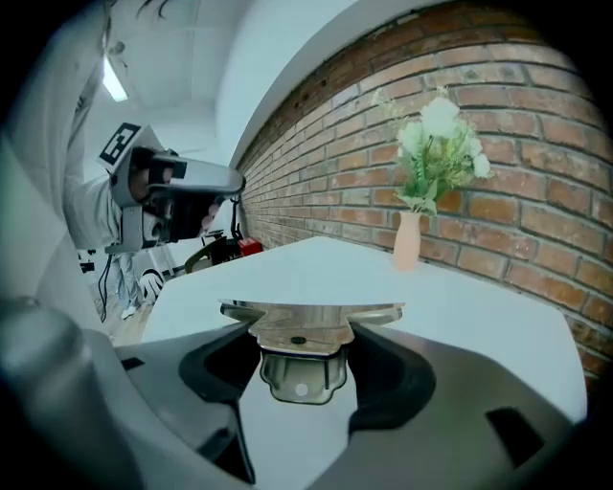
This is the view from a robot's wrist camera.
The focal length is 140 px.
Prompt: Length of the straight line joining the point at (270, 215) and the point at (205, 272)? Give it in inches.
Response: 29.9 in

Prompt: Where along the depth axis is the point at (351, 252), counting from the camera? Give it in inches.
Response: 16.7 in

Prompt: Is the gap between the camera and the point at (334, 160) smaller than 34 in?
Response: yes

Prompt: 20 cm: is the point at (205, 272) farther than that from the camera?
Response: yes

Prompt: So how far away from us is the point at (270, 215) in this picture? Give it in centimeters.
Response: 106.3 cm

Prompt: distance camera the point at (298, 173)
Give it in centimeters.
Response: 64.2 cm

